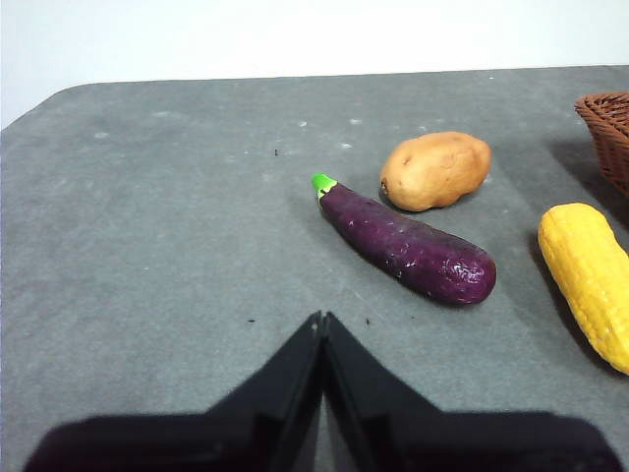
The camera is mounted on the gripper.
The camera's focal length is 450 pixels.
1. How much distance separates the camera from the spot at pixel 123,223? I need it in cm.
About 37.3 cm
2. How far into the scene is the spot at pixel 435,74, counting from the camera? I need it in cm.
About 69.1 cm
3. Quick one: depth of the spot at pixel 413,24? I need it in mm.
About 662 mm
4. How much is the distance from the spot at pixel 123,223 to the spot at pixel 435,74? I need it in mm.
About 524 mm
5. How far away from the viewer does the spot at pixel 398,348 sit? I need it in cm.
About 25.9 cm
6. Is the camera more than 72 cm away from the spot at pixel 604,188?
No
